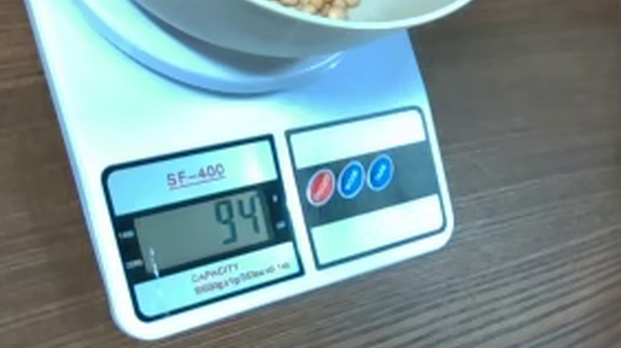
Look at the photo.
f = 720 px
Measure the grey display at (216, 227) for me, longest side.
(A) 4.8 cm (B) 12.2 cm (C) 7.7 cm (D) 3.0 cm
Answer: (A)
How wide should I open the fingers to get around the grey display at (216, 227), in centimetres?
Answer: 2.0 cm
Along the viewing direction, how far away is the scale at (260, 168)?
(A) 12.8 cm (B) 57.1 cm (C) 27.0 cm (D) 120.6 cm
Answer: (C)
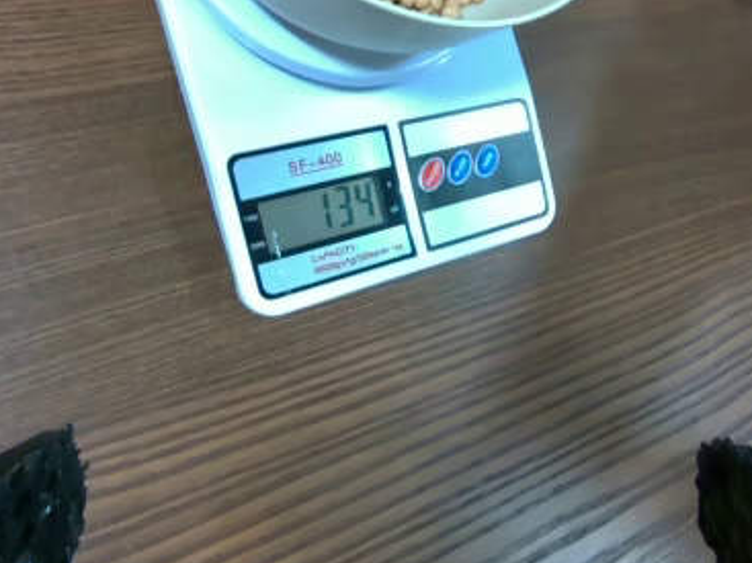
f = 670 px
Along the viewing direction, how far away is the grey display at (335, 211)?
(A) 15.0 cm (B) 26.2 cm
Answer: (B)
